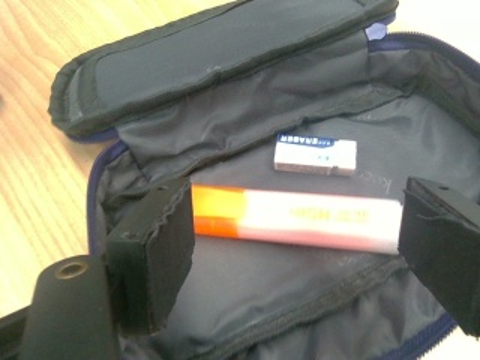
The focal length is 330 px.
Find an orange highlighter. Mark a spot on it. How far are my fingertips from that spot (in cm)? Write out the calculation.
Where the fingertips would meet: pixel (295, 198), depth ~ 11.2 cm
Orange highlighter: pixel (335, 221), depth ~ 15.0 cm
Ahead = object depth - fingertip depth = 15.0 - 11.2 = 3.8 cm
Right of the fingertips ~ 2.1 cm
Down from the fingertips ~ 1.3 cm
Straight-line distance = sqrt(ahead**2 + right**2 + down**2) = sqrt(3.8**2 + 2.1**2 + 1.3**2) = 4.5 cm
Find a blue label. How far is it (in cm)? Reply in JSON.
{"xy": [312, 141], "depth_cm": 17.8}
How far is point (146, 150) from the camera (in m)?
0.179
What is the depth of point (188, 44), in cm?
21.3
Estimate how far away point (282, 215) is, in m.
0.153
